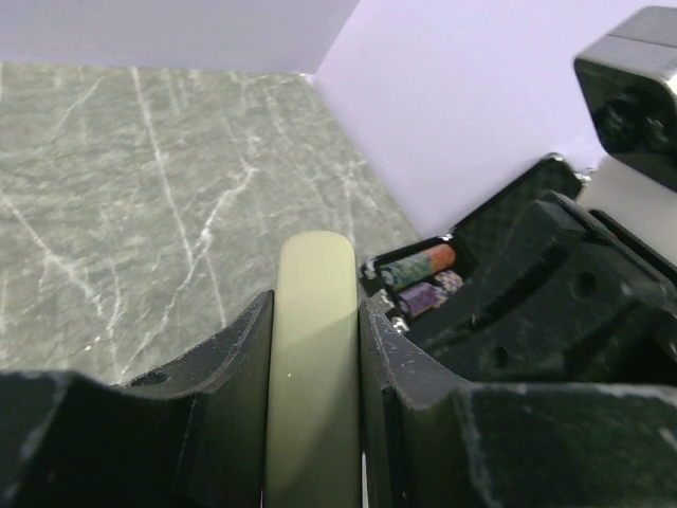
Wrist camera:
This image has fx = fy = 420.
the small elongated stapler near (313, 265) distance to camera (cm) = 13.8
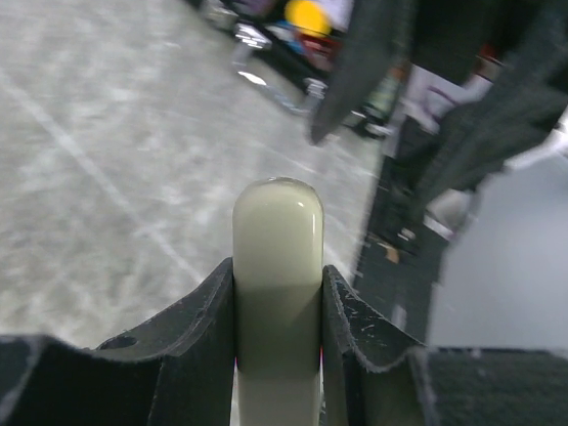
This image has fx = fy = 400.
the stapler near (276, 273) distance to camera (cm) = 12.3
